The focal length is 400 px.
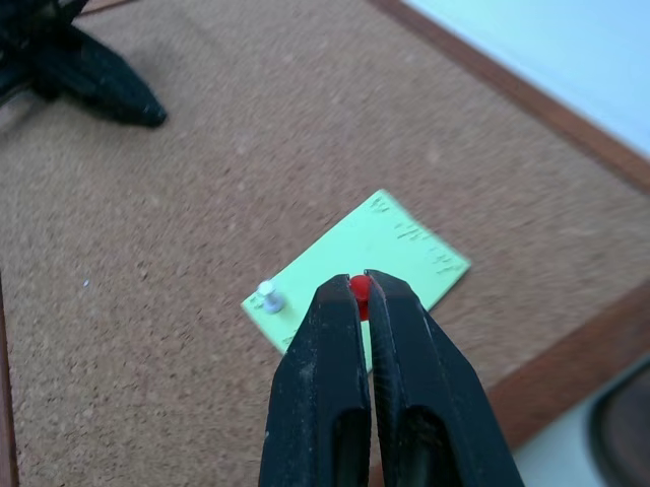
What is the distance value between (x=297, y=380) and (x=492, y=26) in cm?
28.1

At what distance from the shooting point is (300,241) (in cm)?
16.9

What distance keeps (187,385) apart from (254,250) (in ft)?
0.191

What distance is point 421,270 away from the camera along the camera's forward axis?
0.517ft

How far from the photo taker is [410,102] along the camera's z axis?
21.6 cm

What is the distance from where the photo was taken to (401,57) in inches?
9.49

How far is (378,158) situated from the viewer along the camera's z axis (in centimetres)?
19.4

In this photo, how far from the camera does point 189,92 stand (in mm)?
232

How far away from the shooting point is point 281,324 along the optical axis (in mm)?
149

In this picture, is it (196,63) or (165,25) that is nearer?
(196,63)

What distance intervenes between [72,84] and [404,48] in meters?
0.192

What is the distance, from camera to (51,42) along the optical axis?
0.723 feet

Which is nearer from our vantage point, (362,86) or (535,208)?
(535,208)

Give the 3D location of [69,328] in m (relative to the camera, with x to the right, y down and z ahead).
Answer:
(-0.096, 0.032, 0.152)

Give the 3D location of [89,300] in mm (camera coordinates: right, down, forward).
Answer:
(-92, 22, 158)

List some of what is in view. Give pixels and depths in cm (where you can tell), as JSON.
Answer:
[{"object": "red pushpin", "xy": [358, 294]}, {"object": "white pin", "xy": [271, 296], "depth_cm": 14.7}]

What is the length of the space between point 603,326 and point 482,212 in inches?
2.42
